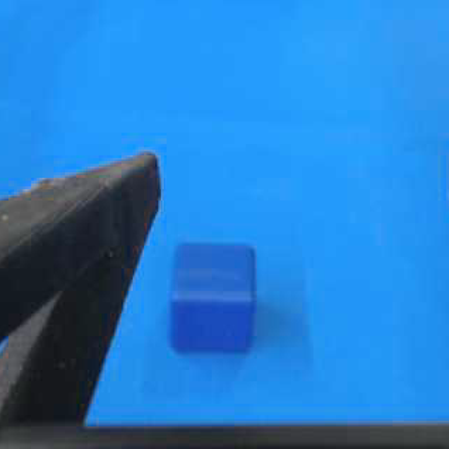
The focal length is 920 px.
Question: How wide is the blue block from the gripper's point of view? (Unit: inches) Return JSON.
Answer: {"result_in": 1.5}

